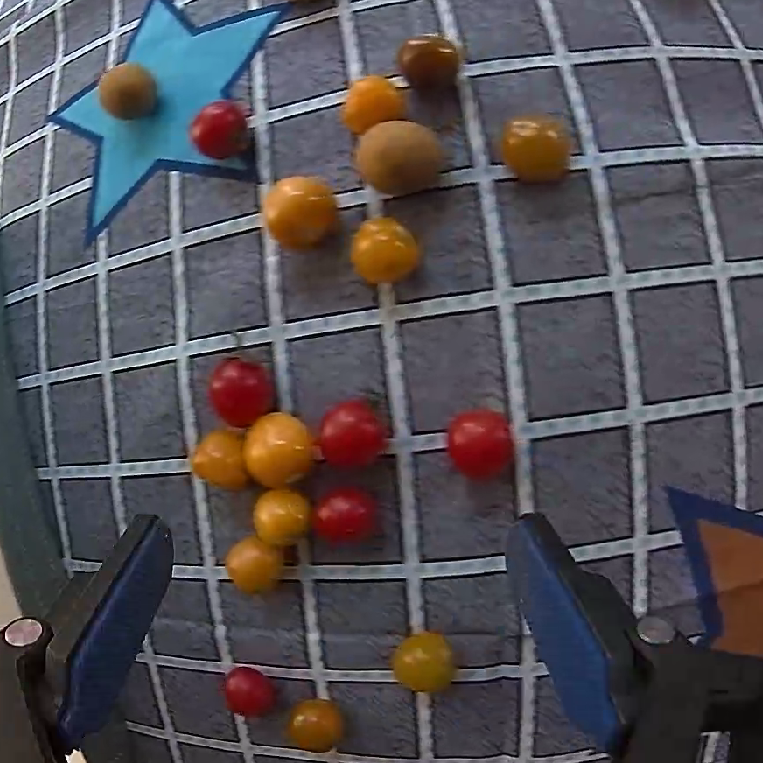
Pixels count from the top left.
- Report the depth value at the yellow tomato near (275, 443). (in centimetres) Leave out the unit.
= 17.0
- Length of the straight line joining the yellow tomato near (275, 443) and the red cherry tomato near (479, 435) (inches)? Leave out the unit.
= 2.5
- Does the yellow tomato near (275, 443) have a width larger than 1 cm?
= yes
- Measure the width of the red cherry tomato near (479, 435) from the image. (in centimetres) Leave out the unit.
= 2.0
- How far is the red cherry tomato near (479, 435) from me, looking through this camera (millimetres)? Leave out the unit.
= 155
